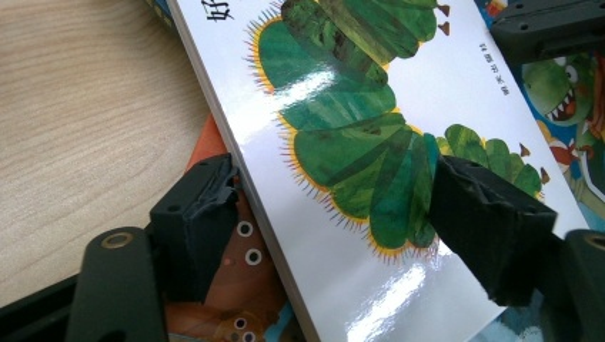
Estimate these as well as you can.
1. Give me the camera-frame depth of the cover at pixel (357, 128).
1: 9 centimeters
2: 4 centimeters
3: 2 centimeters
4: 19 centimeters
1
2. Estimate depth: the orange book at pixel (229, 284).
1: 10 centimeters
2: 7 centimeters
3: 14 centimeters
1
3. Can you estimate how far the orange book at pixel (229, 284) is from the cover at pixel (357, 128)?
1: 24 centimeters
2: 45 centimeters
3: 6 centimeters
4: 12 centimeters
3
